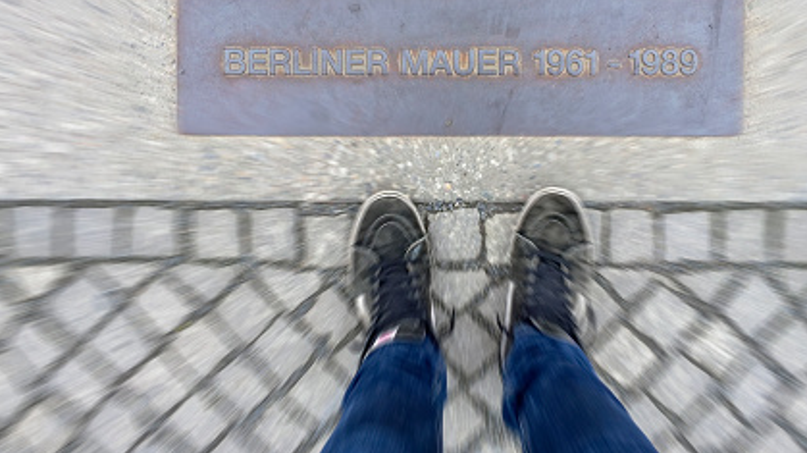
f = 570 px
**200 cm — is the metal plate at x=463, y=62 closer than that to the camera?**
yep

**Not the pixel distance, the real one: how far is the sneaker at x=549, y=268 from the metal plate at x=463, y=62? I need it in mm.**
330 mm

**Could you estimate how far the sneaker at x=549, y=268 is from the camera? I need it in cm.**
83.5 cm

